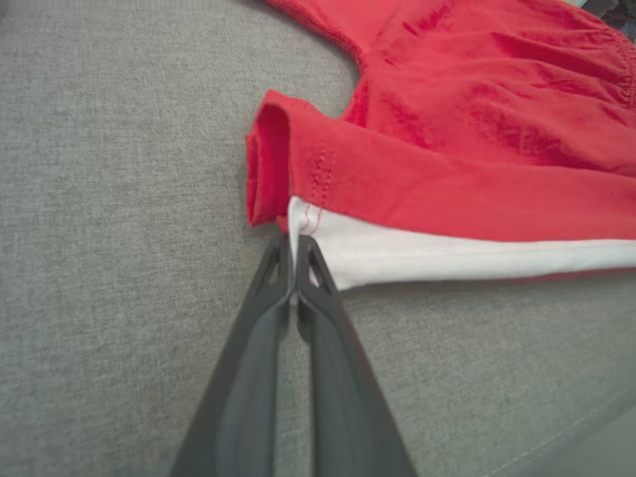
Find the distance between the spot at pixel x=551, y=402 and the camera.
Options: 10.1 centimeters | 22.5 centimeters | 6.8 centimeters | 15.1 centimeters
15.1 centimeters
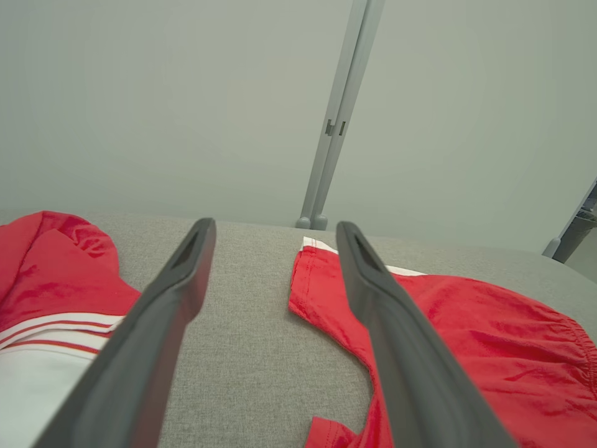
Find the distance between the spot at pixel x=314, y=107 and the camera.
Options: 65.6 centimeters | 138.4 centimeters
65.6 centimeters
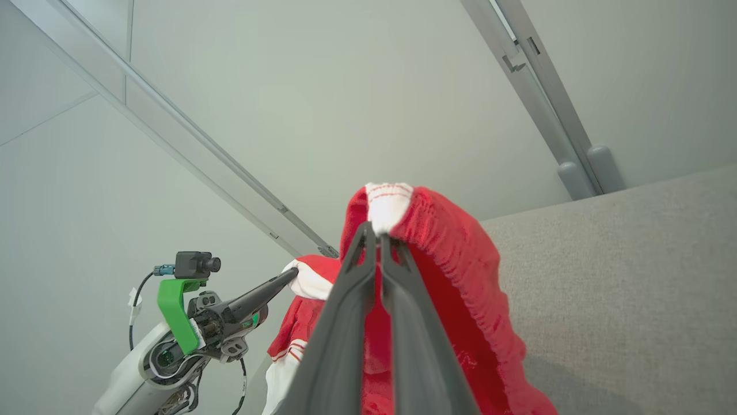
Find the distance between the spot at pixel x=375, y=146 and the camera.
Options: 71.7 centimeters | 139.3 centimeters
71.7 centimeters
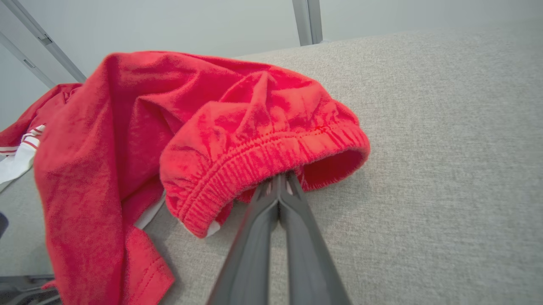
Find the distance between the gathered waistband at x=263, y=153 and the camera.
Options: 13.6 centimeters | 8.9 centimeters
8.9 centimeters
